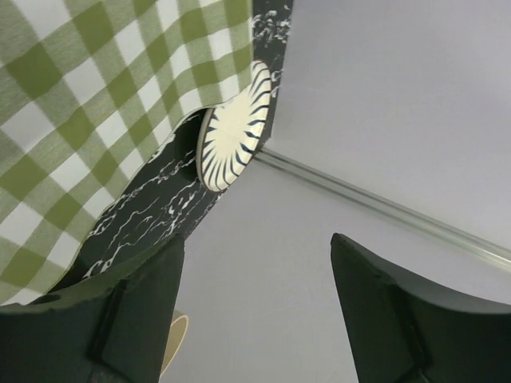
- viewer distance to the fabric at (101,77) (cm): 22.6
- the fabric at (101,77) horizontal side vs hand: left
